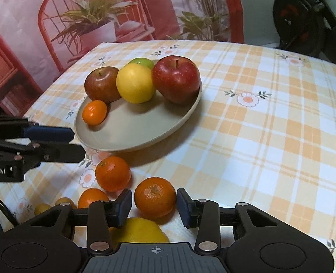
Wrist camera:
more distant of the surface at [169, 220] / the grey plate @ [138, 130] - the grey plate @ [138, 130]
direct distance the grey plate @ [138, 130]–the lemon @ [139, 231] - 15.3 cm
depth at the lemon @ [139, 231] - 10.6 cm
the surface at [98, 35]/the surface at [284, 190] farther from lens - the surface at [98, 35]
the surface at [187, 90] camera depth - 21.3 cm
Distance (the surface at [172, 115], the surface at [98, 35]) - 57.1 cm
lens-to-surface at [172, 115] distance - 24.0 cm
the surface at [191, 159] distance from viewpoint - 19.6 cm
